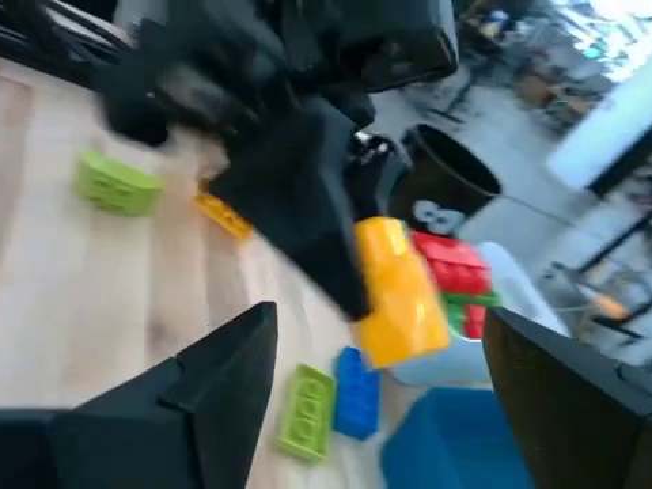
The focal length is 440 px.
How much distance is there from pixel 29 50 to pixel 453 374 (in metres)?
0.48

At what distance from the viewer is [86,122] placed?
16.21 inches

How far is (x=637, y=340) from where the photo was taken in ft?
10.12

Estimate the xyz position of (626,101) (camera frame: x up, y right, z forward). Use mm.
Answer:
(1416, 2972, 4242)

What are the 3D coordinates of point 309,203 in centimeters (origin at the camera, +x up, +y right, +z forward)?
(1.6, -0.6, 17.3)

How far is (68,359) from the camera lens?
257 mm

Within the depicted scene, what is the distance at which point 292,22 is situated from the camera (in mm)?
193

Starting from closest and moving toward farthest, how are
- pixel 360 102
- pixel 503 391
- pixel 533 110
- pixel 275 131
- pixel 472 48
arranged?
pixel 503 391
pixel 275 131
pixel 360 102
pixel 472 48
pixel 533 110

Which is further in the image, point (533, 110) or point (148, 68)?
point (533, 110)

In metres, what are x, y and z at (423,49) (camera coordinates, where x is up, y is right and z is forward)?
(0.085, 0.042, 0.191)

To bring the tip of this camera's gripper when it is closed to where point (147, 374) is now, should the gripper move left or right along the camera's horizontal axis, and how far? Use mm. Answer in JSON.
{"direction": "left", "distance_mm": 42}

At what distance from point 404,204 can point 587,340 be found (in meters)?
2.88

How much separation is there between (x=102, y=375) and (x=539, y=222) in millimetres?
4558

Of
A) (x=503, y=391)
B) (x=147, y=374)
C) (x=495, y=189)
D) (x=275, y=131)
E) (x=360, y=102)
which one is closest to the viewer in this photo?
(x=147, y=374)

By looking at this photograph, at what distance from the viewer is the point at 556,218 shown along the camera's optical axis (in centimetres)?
454.5

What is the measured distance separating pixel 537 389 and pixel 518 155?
221.31 inches

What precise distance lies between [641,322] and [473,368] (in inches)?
137.34

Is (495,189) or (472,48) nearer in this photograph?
(495,189)

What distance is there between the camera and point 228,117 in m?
0.15

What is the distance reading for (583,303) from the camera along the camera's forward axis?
3069 millimetres

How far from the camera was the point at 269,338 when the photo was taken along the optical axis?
0.10 meters

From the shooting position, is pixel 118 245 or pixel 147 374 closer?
pixel 147 374

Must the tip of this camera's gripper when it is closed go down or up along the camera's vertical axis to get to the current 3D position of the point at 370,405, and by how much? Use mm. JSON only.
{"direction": "down", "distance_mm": 99}

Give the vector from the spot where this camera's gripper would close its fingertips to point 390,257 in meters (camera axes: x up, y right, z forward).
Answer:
(0.014, 0.011, 0.062)

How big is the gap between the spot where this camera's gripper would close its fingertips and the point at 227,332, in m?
0.04

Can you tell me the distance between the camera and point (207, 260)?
1.213ft

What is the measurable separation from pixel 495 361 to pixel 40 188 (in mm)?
348
